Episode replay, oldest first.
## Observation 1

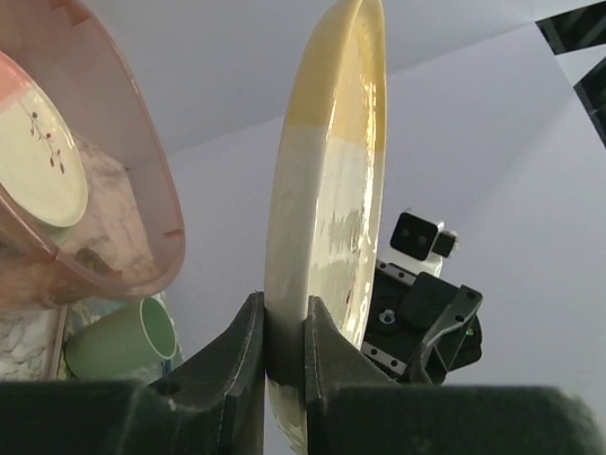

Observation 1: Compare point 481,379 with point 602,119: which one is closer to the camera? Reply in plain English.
Closer: point 481,379
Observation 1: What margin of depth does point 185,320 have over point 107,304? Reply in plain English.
Estimated 11.0 inches.
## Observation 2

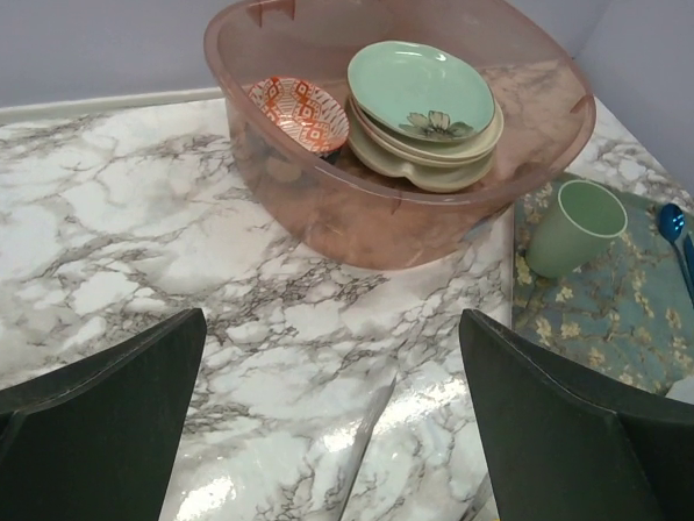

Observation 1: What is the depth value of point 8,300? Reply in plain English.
Point 8,300 sits about 13.1 inches away.
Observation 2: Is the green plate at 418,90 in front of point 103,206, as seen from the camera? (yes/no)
No.
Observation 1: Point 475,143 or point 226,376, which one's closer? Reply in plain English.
Point 226,376 is closer.
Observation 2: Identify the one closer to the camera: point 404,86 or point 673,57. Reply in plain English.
Point 404,86, by the look of it.
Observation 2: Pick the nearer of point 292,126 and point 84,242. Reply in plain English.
Point 84,242, it seems.
